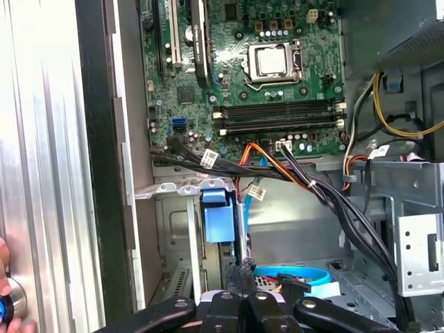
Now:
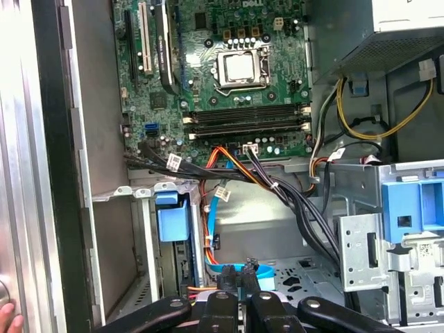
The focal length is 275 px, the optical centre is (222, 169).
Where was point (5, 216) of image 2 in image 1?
[23, 215]
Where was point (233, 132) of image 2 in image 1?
[265, 128]
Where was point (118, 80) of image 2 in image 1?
[144, 72]
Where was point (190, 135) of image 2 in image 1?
[221, 131]
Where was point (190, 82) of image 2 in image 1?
[220, 75]
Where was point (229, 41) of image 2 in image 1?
[261, 34]
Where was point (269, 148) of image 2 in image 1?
[301, 145]
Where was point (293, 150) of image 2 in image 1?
[326, 148]
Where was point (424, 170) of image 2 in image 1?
out of view
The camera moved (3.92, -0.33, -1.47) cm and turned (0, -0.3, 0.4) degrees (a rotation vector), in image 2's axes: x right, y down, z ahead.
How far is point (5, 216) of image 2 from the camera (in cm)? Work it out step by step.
Same point in image 1: (23, 215)
Lens distortion: small
Corrected for the turn = (23, 215) rotated by (0, 0.3, -0.4) degrees = (26, 216)
Parallax in x = 26 − 5 = 21 px
Pixels from centre = 26 − 222 = -196 px
Depth = (focal length × move right − pixels from centre × move ahead) ÷ parallax = (275 × 3.92 − (-196) × (-1.47)) ÷ 21 = (1078 − 288.12) ÷ 21 = 789.88 ÷ 21 = 37.6 cm
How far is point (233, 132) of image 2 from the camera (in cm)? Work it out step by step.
Same point in image 1: (265, 128)
Lens distortion: small
Corrected for the turn = (265, 128) rotated by (0, 0.3, -0.4) degrees = (266, 128)
Parallax in x = 266 − 233 = 33 px
Pixels from centre = 266 − 222 = 44 px
Depth = (focal length × move right − pixels from centre × move ahead) ÷ parallax = (275 × 3.92 − 44 × (-1.47)) ÷ 33 = (1078 − (-64.68)) ÷ 33 = 1142.68 ÷ 33 = 34.6 cm
